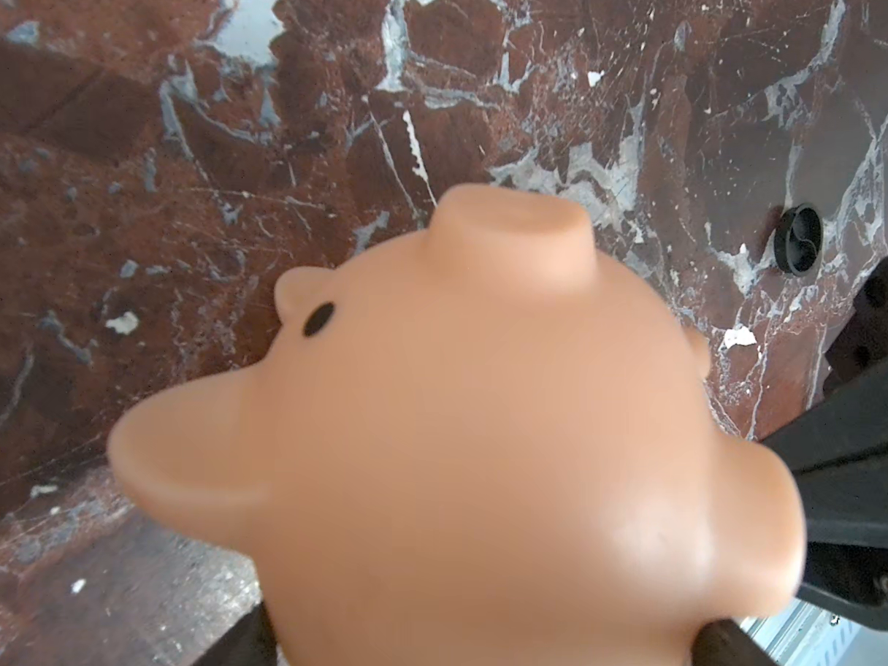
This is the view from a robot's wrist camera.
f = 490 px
Query: Is the piggy bank positioned to the left or right of the gripper in this frame?
Result: Right
Query: What is the vertical displacement of the piggy bank from the gripper axis in the gripper frame? In centimeters, please.
Result: 4.5 centimetres up
